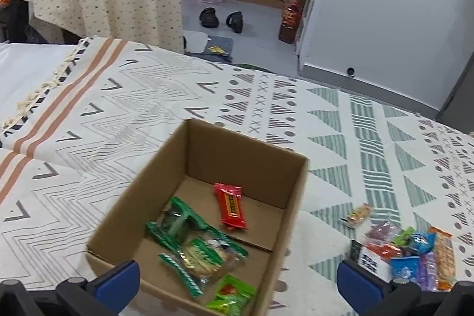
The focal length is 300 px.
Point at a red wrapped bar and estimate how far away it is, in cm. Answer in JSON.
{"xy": [230, 206], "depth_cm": 35.8}
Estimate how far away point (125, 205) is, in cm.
26.5
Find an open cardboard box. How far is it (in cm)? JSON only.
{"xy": [285, 179], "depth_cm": 35.2}
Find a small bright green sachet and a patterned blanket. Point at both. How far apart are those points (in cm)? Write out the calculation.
Small bright green sachet: at (231, 296), depth ≈ 27.7 cm
Patterned blanket: at (384, 122), depth ≈ 58.2 cm
Offset across the image ≈ 40.5 cm
Depth offset = 58.2 − 27.7 = 30.5 cm
Total distance = √(offset across the image² + depth offset²) = √(40.5² + 30.5²) = 50.7 cm
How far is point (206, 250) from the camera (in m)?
0.313
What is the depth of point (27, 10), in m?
0.840
